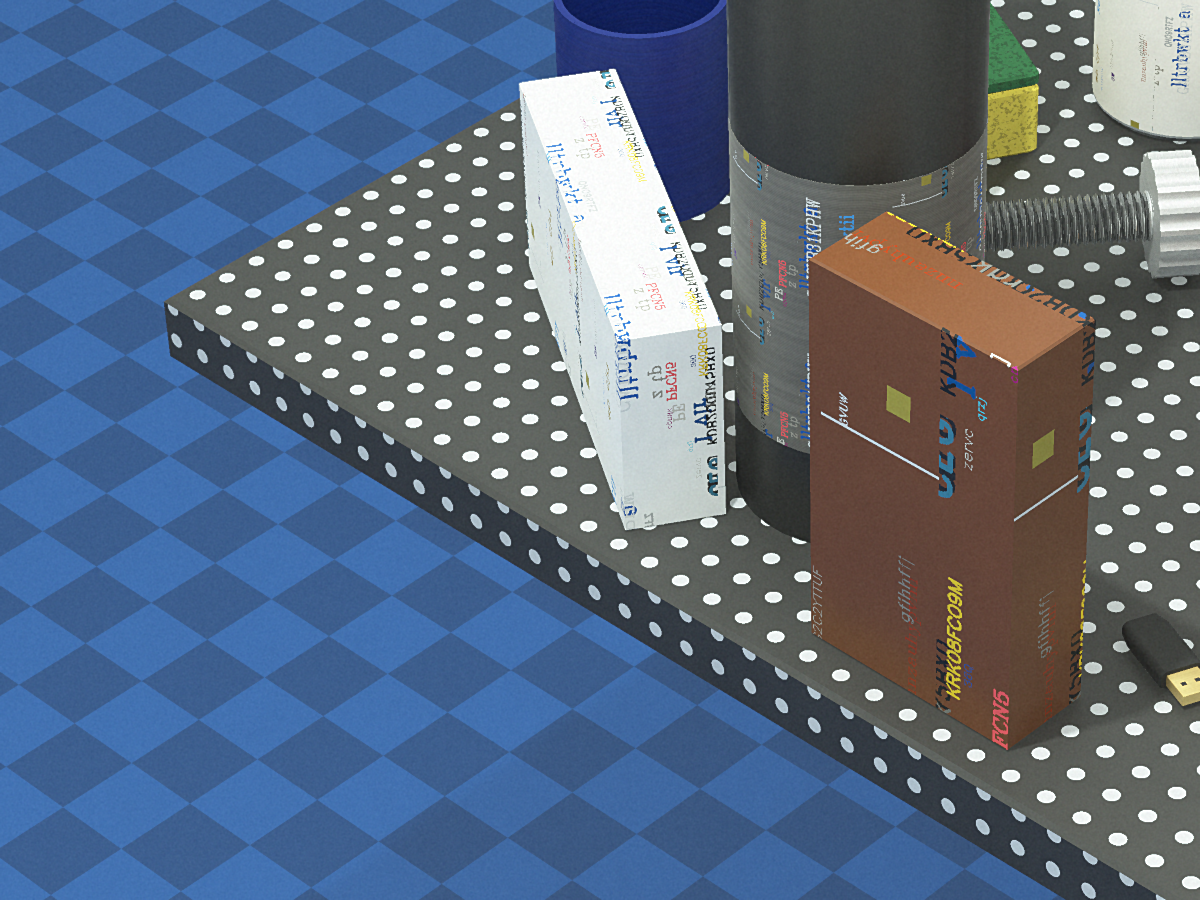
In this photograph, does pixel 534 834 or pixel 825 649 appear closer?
pixel 825 649

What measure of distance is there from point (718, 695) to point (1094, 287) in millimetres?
856

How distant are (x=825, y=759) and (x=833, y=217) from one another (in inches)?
39.97

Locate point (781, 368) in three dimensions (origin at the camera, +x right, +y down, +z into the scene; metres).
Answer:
(0.063, -0.028, 1.510)

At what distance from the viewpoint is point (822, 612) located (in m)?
1.499

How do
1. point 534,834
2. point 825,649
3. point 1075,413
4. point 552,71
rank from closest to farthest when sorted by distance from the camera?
point 1075,413
point 825,649
point 534,834
point 552,71

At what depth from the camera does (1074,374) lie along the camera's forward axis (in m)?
1.387

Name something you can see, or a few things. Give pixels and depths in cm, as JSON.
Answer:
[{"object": "bolt", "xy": [1115, 217], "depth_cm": 165.6}, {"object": "plug", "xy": [1164, 656], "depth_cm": 148.2}]

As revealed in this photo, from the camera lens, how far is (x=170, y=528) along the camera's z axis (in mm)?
2630

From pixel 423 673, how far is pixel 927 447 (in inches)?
44.42

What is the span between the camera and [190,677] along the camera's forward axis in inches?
99.19

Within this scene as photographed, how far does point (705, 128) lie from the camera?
1693mm

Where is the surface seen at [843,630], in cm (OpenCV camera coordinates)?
(8.3, 6.2, 149.5)

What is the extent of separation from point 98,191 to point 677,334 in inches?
57.56

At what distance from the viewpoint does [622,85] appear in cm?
167.2

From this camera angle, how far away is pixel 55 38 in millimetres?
3077

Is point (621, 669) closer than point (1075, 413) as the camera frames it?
No

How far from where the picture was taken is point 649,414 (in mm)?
1529
